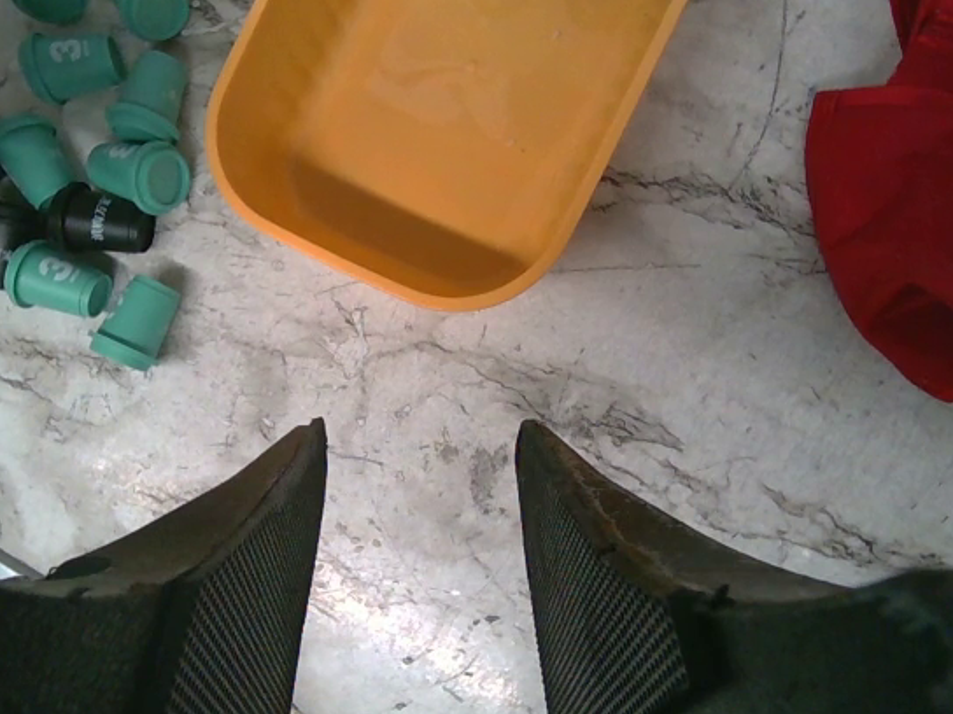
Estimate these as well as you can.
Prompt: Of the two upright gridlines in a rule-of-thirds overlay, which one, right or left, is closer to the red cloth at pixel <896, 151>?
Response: right

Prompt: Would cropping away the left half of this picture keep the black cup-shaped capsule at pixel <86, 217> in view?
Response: no

